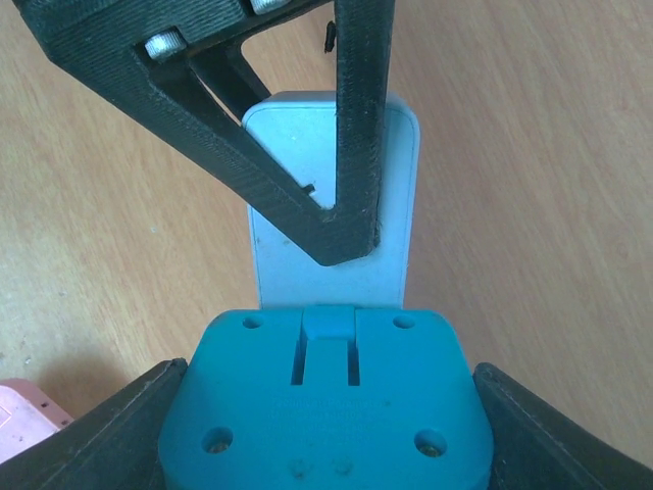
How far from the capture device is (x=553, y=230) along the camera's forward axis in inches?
12.08

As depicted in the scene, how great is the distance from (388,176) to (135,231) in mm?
192

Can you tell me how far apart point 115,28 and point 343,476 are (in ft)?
0.285

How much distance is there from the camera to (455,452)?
0.071 metres

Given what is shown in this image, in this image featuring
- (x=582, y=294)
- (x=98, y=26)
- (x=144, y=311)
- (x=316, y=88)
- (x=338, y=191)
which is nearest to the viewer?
(x=98, y=26)

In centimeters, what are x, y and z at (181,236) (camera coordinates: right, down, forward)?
(-8.8, -0.4, 24.8)

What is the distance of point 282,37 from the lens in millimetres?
280

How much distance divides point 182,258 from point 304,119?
17.7cm

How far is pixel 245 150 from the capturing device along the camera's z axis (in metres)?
0.090

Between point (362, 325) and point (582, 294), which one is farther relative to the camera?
point (582, 294)

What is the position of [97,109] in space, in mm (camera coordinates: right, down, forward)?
(-141, -82, 247)

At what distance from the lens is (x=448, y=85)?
304 millimetres

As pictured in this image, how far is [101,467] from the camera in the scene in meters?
0.062

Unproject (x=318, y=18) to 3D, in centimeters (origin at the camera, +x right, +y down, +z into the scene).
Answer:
(-0.3, -16.1, 28.7)

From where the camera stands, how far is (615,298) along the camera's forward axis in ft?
1.019

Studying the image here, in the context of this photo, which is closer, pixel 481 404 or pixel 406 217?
pixel 481 404

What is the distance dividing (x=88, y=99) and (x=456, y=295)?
273mm

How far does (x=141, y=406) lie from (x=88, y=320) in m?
0.190

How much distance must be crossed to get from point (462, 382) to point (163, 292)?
20.0 cm

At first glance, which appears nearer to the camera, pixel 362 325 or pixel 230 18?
pixel 230 18

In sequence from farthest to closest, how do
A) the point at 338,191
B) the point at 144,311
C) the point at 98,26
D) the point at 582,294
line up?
1. the point at 582,294
2. the point at 144,311
3. the point at 338,191
4. the point at 98,26

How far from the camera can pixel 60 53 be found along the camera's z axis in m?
0.072

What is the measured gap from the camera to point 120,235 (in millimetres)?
240
